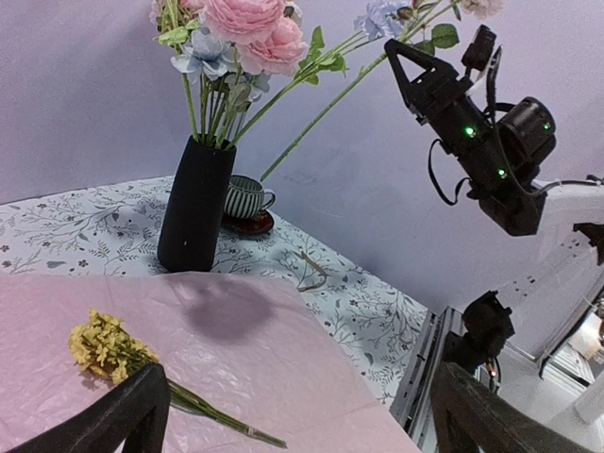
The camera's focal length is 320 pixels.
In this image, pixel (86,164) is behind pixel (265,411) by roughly 23.5 centimetres.
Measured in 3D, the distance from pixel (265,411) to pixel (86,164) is 57.5 centimetres.
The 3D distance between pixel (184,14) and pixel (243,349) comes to 47.7 centimetres.
